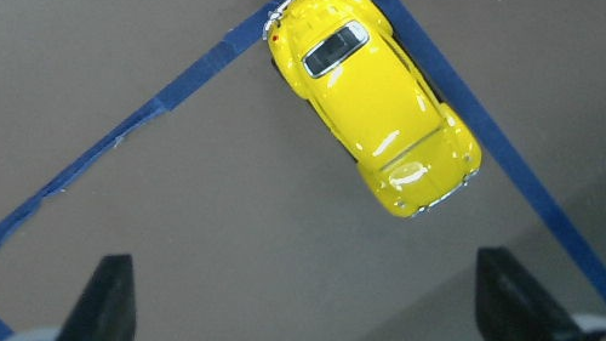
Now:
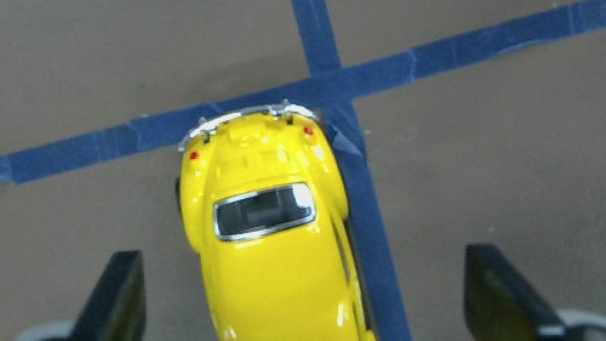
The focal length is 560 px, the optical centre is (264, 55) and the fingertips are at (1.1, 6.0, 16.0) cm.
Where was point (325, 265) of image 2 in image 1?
[388, 66]
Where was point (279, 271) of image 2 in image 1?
[361, 81]
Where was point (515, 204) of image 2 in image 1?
out of view
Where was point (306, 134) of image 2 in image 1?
out of view
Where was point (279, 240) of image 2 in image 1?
[351, 62]
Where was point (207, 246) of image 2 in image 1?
[309, 87]
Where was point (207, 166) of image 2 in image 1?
[287, 40]
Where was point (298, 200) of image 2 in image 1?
[354, 32]
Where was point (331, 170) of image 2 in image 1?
[369, 6]
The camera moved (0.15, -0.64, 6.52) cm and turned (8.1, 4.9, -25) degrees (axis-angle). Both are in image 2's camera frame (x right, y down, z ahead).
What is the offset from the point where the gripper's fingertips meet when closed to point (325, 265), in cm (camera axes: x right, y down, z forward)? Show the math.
Same point in image 1: (388, 66)
Lens distortion: small
With the camera's turn undone = (388, 66) rotated by (-8.1, -4.9, 25) degrees = (308, 184)
Shift in y = 184 − 265 = -81 px
Pixels from centre = 184 − 55 = 129 px
Depth = (focal length × move down − pixels from centre × move ahead) / shift = (560 × (-0.64) − 129 × 6.52) / (-81) = (-358.4 − 841.08) / (-81) = -1199.48 / (-81) = 14.8 cm
Right of the camera = (x − centre x) × depth / focal length = (325 − 264) × 14.8 / 560 = 1.6 cm
Down from the camera = (y − centre y) × depth / focal length = (265 − 55) × 14.8 / 560 = 5.5 cm
Offset = (right, down, depth) − fingertips = (1.6, 5.5, 14.8) − (1.1, 6.0, 16.0) = (0.5, -0.5, -1.2) cm
Between the fingers? yes
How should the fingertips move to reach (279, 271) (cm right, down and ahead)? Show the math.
Same point in image 1: (361, 81)
Lens distortion: small
With the camera's turn undone = (361, 81) rotated by (-8.1, -4.9, 25) degrees = (278, 187)
Shift in y = 187 − 271 = -84 px
Pixels from centre = 187 − 55 = 132 px
Depth = (focal length × move down − pixels from centre × move ahead) / shift = (560 × (-0.64) − 132 × 6.52) / (-84) = (-358.4 − 860.64) / (-84) = -1219.04 / (-84) = 14.5 cm
Right of the camera = (x − centre x) × depth / focal length = (279 − 264) × 14.5 / 560 = 0.4 cm
Down from the camera = (y − centre y) × depth / focal length = (271 − 55) × 14.5 / 560 = 5.6 cm
Offset = (right, down, depth) − fingertips = (0.4, 5.6, 14.5) − (1.1, 6.0, 16.0) = (-0.7, -0.4, -1.5) cm
Between the fingers? yes
